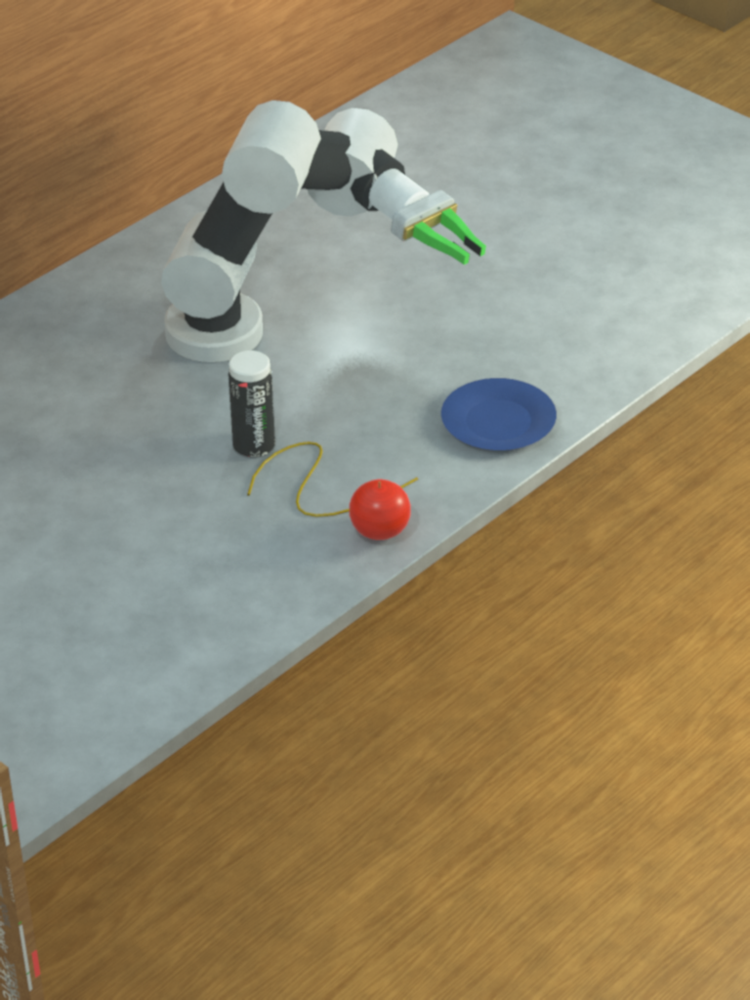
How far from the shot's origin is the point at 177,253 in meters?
3.639

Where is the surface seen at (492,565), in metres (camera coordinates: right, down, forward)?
(0.198, 0.111, 4.291)

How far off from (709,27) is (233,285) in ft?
7.612

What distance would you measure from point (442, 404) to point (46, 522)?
1.935 ft

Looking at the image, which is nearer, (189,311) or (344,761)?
(189,311)

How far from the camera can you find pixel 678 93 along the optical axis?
4273mm

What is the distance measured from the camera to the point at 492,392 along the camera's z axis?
365.0cm

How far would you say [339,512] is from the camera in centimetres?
346.3

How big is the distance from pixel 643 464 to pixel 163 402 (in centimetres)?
114.1

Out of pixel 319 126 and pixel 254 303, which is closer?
pixel 254 303

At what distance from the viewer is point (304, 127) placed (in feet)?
11.605

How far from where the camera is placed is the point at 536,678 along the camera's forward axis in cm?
408.6

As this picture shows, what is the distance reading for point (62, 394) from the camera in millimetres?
3675

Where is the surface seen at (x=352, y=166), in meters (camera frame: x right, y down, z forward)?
(-0.033, -0.475, 3.629)

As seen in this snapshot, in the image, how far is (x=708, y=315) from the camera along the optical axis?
12.460 feet

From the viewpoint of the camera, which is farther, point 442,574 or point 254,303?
point 442,574

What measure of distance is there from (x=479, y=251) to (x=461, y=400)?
0.216 m

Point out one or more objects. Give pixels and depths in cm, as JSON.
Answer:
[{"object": "plate", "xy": [498, 413], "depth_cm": 362.1}]
